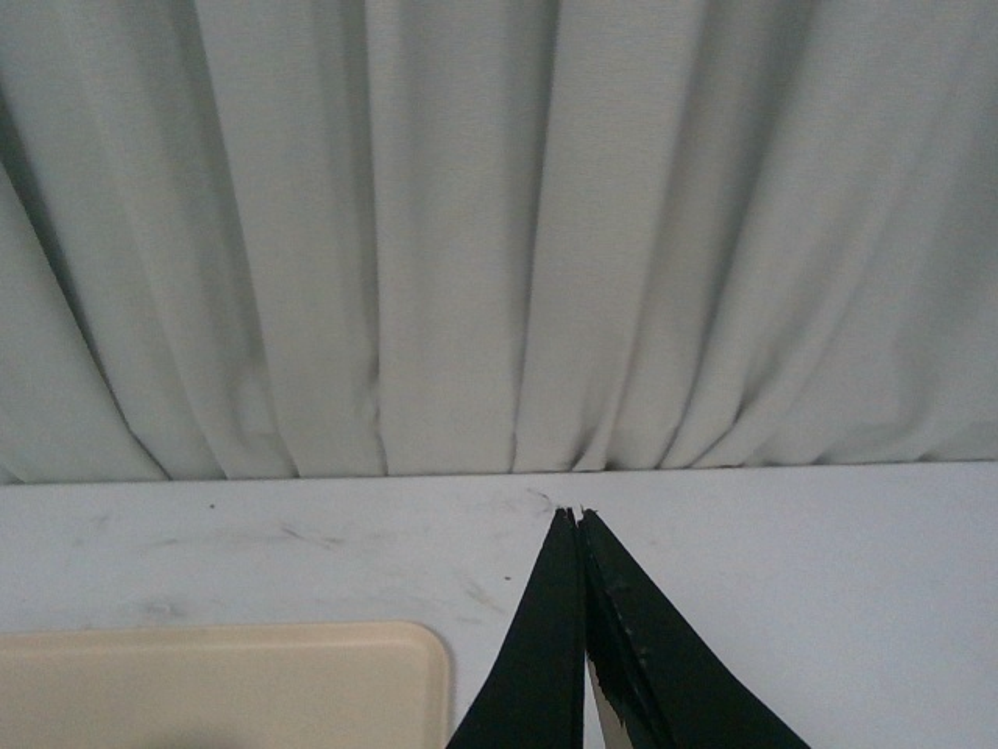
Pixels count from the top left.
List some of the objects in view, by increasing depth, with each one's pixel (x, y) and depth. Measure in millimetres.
1. beige plastic tray: [360, 685], 356 mm
2. white curtain: [239, 237], 372 mm

